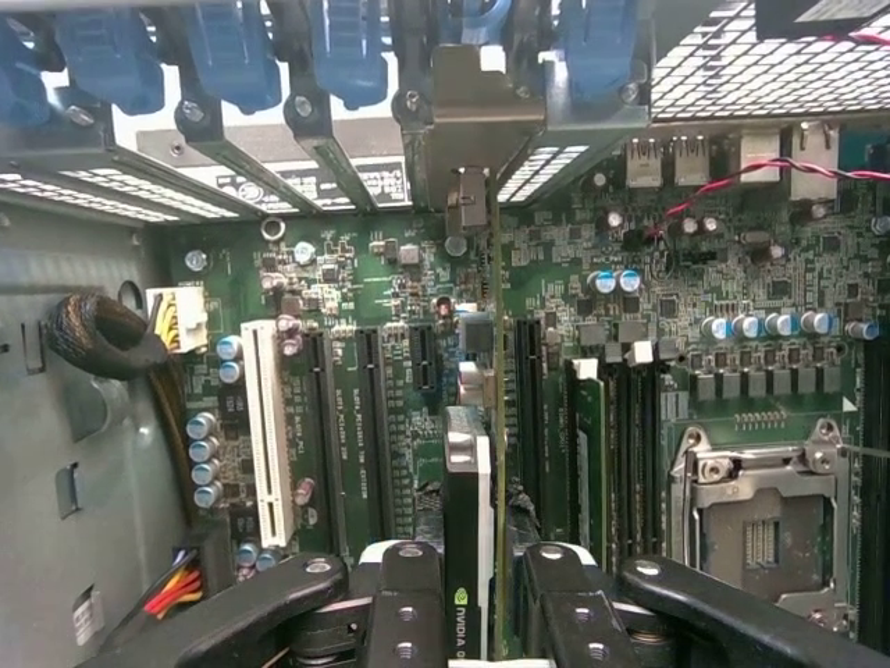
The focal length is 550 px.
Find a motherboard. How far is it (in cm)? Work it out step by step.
Pixel: (684, 379)
Edges: (212, 341), (864, 402)
Apparent size = √((864 - 212)² + (402 - 341)²) = 655 px
Actual size ≈ 26.4 cm
Distance = focal length · actual size / apparent size = 550 · 26.4 / 655 = 22.2 cm
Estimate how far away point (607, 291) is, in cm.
20.7
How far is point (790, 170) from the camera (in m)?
0.184
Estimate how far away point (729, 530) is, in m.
0.224
